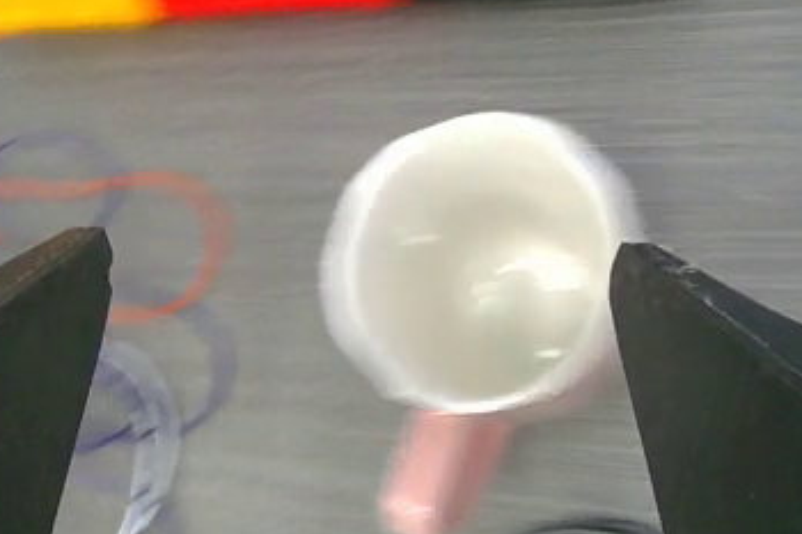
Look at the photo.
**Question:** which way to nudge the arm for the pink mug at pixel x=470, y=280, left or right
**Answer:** right

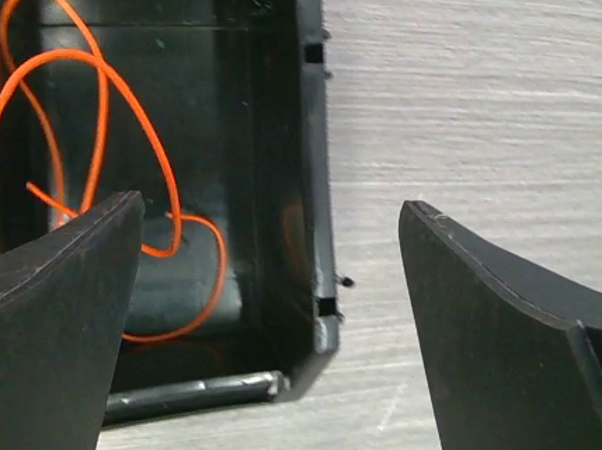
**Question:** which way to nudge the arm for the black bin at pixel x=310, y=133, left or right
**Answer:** right

